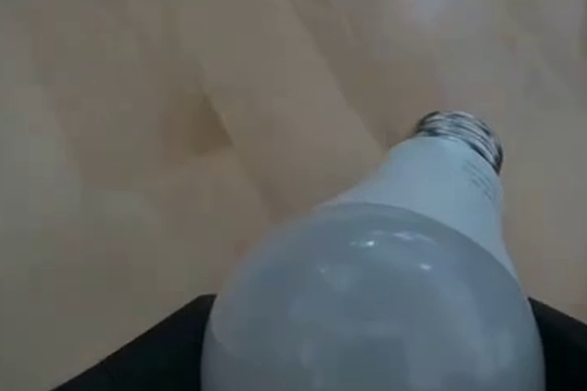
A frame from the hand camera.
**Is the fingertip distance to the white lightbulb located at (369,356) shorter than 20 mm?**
no

